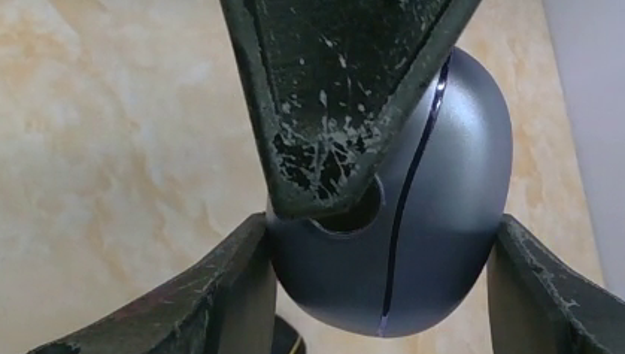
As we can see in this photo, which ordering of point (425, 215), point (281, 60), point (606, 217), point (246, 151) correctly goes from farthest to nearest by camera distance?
point (606, 217) → point (246, 151) → point (425, 215) → point (281, 60)

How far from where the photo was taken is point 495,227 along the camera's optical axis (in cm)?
12.9

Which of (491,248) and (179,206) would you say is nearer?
(491,248)

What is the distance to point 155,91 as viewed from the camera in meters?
0.393

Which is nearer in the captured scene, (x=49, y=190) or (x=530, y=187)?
(x=49, y=190)

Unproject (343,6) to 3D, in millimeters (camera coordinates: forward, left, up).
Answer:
(91, -5, 24)

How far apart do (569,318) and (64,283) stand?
0.307 meters

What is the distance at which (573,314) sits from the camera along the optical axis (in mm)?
87

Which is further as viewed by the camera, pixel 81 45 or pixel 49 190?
pixel 81 45

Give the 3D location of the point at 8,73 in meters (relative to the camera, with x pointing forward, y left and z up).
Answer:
(0.351, 0.154, 0.053)

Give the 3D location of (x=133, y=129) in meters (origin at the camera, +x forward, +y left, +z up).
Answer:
(0.381, 0.099, 0.027)

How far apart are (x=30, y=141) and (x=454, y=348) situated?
1.037ft

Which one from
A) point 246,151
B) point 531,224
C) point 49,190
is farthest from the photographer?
point 531,224

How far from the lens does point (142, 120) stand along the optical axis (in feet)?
1.263

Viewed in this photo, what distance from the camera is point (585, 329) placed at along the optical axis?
0.267ft

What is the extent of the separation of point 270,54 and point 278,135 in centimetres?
1.2

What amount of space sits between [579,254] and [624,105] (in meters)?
0.149

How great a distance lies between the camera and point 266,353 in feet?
0.407

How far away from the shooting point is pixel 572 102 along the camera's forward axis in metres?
0.628

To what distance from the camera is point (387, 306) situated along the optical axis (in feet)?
0.420

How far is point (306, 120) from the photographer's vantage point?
0.320 ft

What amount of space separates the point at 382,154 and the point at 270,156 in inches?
0.68
